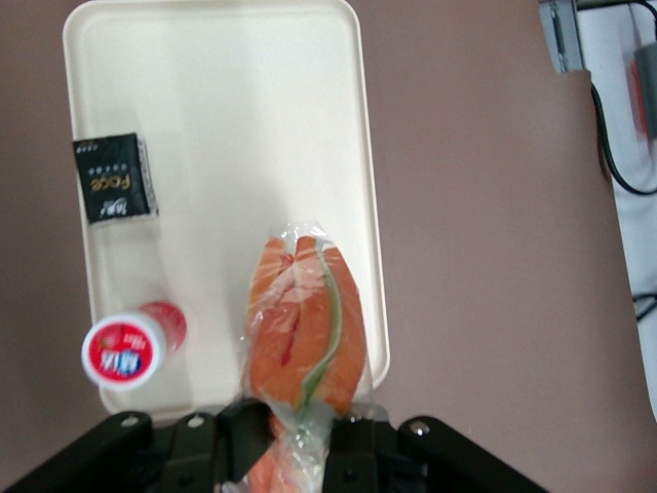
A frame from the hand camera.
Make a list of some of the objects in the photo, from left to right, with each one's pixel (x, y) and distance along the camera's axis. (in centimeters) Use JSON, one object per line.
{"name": "black packet", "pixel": [114, 174], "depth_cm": 33.3}
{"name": "red bottle with white cap", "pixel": [121, 352], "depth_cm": 28.5}
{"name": "white plastic tray", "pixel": [250, 117], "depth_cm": 37.2}

